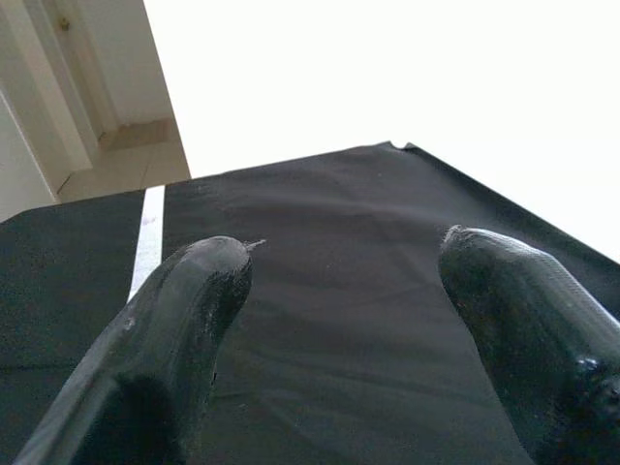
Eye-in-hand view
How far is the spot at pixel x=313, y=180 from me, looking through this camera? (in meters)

0.500 m

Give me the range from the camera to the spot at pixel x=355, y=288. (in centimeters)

31.6 cm

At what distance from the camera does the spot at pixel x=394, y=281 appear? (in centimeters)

31.9 cm

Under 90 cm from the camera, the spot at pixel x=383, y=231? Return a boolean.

True

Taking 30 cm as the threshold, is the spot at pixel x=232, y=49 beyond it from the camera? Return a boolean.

True

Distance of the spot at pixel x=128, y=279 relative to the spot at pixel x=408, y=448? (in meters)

0.269 m

